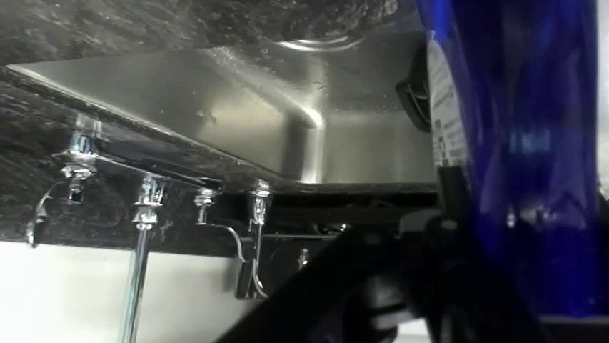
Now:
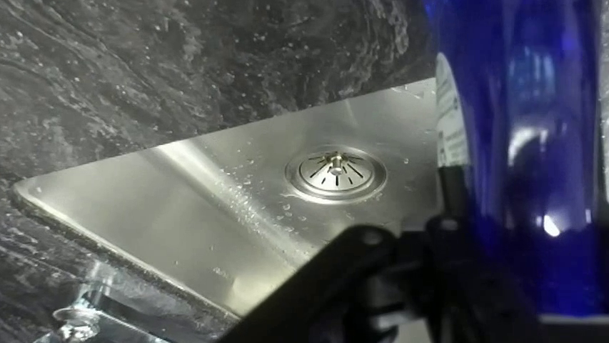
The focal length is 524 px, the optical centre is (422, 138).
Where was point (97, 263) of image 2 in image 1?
[87, 118]
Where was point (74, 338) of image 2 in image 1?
[75, 178]
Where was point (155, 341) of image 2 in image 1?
[148, 174]
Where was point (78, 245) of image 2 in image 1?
[68, 107]
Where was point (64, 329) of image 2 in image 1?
[64, 170]
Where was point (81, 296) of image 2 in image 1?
[75, 142]
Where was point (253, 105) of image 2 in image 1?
[239, 35]
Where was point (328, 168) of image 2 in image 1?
hidden
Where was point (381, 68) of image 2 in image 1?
[368, 21]
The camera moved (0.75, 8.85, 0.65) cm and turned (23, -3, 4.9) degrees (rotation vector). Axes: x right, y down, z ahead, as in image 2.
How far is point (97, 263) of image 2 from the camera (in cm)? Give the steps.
Same point in image 1: (87, 118)
Lens distortion: small
Without the rotation = (87, 118) rotated by (-23, 3, -4.9) degrees = (109, 364)
Disparity in y = 364 − 263 = 101 px
Pixels from centre = 364 − 138 = 226 px
Depth = (focal length × move down − pixels from centre × move ahead) / disparity = (524 × 8.85 − 226 × 0.65) / 101 = (4637.4 − 146.9) / 101 = 4490.5 / 101 = 44.5 cm
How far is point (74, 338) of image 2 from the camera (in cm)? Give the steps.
Same point in image 1: (75, 178)
Lens distortion: small
Without the rotation = (75, 178) rotated by (-23, 3, -4.9) degrees = (85, 437)
Disparity in y = 437 − 338 = 99 px
Pixels from centre = 437 − 138 = 299 px
Depth = (focal length × move down − pixels from centre × move ahead) / disparity = (524 × 8.85 − 299 × 0.65) / 99 = (4637.4 − 194.35) / 99 = 4443.05 / 99 = 44.9 cm
